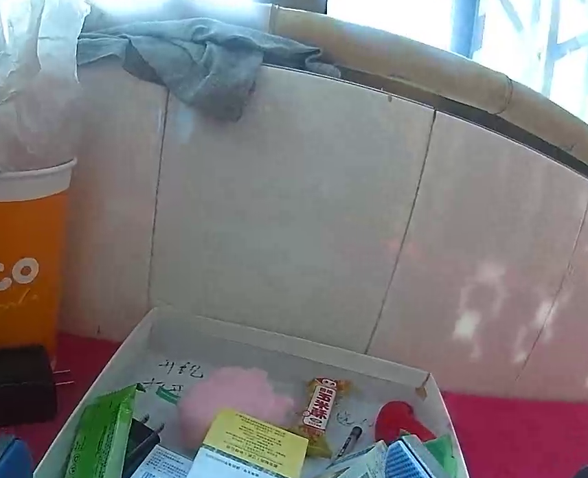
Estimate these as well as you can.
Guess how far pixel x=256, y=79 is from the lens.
28.8 centimeters
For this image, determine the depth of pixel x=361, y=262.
34.5 centimeters
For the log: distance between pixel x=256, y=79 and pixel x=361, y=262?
16.4 centimeters
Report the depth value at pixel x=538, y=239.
36.0 centimeters
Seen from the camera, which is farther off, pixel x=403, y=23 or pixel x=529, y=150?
pixel x=403, y=23
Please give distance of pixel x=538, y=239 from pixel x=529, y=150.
8.5 centimeters
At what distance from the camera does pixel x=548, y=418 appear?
39.3 centimeters
